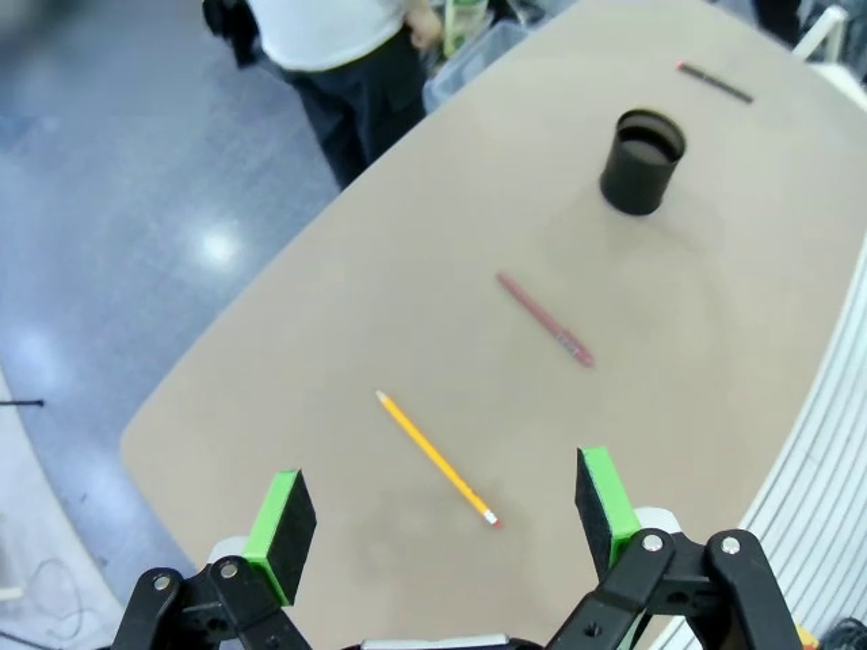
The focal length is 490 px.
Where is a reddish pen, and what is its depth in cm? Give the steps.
Location: (566, 339)
Edge pixels: (499, 272), (592, 365)
Apparent size = √((592 - 499)² + (365 - 272)²) = 132 px
Physical size ≈ 14.3 cm
Distance from the camera = focal length × physical size / apparent size = 490 × 14.3 / 132 = 53.1 cm
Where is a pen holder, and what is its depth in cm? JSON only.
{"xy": [633, 190], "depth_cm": 50.3}
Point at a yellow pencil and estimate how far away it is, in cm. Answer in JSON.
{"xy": [389, 405], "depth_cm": 49.7}
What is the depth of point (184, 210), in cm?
181.4
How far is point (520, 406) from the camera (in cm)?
48.8
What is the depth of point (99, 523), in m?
1.427
